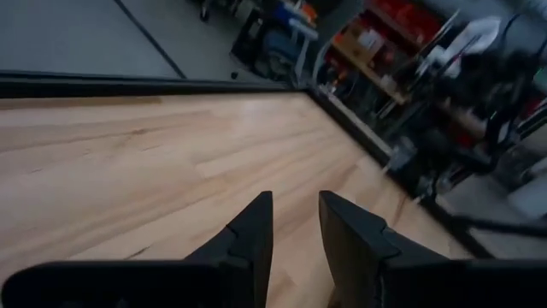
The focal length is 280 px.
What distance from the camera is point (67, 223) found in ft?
0.74

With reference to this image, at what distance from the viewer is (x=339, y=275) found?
84 mm

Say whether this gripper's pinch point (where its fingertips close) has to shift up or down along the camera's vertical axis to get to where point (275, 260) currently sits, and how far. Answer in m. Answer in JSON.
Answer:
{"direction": "down", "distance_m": 0.102}

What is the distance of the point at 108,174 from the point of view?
0.28 metres

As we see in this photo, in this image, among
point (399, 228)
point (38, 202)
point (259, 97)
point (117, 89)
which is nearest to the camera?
point (38, 202)

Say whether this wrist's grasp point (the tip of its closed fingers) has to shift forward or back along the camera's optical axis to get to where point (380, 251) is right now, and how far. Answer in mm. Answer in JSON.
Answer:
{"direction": "back", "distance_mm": 48}

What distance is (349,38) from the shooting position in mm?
2547

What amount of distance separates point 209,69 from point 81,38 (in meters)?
0.82

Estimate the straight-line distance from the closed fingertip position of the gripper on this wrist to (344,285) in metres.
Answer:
0.04

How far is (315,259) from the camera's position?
1.176 ft

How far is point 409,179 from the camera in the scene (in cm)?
71.7

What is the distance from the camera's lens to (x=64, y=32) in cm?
154.5

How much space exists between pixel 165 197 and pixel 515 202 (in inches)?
185.37

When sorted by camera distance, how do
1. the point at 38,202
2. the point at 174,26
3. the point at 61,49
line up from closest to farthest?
1. the point at 38,202
2. the point at 61,49
3. the point at 174,26

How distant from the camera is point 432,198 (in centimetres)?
69.8

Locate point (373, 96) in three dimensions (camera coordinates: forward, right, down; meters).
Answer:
(2.862, 1.011, -0.624)

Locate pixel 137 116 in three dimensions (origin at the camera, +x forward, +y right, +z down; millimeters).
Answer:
(357, -179, -51)

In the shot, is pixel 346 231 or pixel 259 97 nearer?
pixel 346 231

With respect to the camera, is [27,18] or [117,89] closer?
[117,89]

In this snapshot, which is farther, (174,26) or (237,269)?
(174,26)

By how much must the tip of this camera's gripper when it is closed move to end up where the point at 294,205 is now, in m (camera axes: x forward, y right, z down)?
(0.301, 0.018, 0.054)

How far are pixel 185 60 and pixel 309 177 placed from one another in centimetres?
186.1

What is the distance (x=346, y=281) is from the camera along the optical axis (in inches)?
3.09

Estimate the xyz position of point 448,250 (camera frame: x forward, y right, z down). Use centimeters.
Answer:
(60.7, 38.2, 20.7)

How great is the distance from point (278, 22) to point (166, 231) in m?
2.41

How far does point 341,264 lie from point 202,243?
0.23m

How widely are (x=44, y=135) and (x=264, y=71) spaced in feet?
7.51
